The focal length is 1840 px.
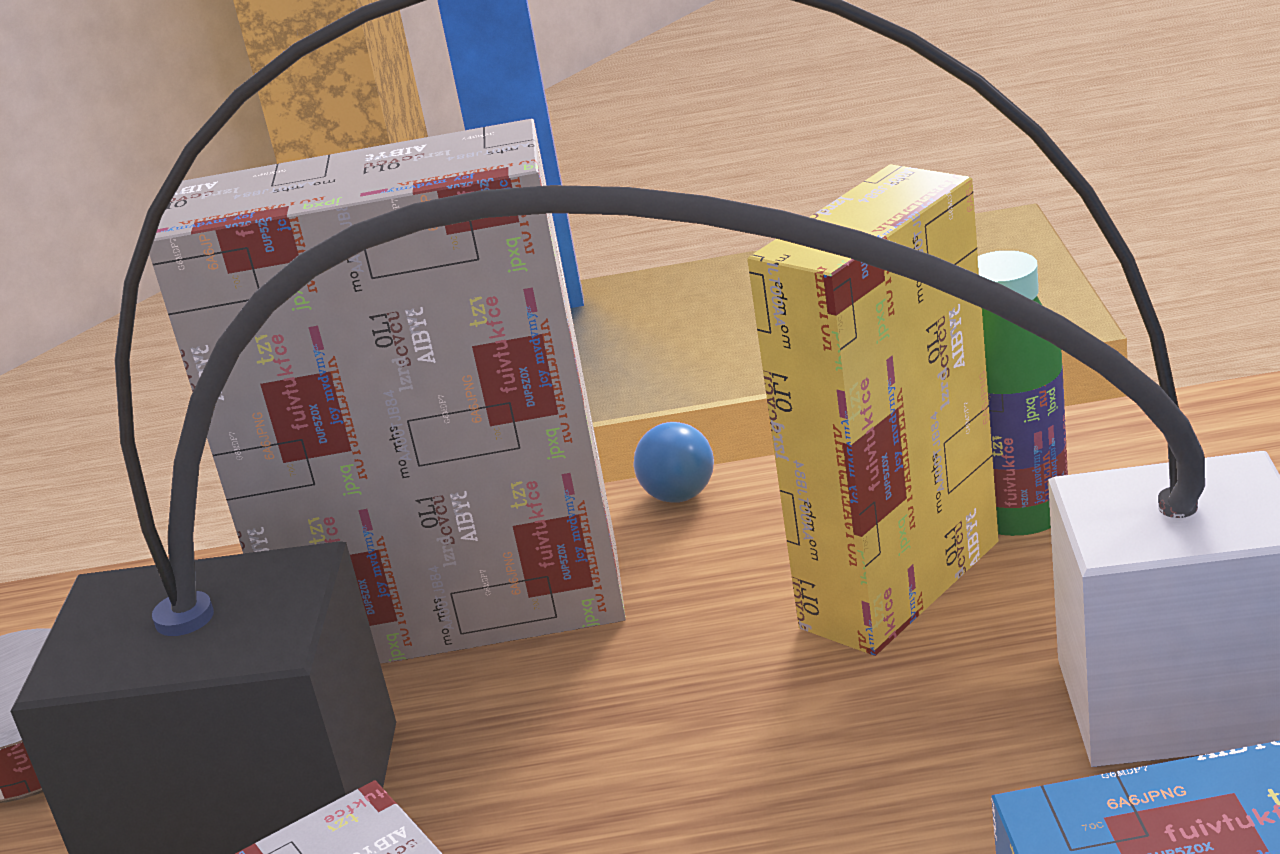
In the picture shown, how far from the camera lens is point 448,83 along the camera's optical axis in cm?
377.2

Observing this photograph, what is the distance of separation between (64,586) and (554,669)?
28.3 cm

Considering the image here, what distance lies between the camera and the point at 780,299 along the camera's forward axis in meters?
0.708

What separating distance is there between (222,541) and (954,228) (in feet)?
6.348

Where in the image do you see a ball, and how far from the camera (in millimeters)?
(673, 462), 877 millimeters

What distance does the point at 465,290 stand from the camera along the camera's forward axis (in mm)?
737

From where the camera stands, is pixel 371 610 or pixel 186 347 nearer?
pixel 186 347

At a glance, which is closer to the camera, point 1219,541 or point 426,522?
point 1219,541

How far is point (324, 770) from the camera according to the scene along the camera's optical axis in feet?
2.235

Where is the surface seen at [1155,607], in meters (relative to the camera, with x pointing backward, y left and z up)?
(-0.653, -0.183, -0.064)

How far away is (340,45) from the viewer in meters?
3.047

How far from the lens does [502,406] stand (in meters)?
0.764

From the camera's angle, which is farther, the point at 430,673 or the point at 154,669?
the point at 430,673

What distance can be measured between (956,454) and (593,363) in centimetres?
142.5

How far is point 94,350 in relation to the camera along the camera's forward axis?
124.30 inches

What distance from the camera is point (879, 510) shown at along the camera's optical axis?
0.746 metres

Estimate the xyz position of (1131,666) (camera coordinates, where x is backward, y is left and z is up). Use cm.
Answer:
(-66.6, -17.8, -8.7)

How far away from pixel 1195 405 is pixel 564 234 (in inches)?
57.05
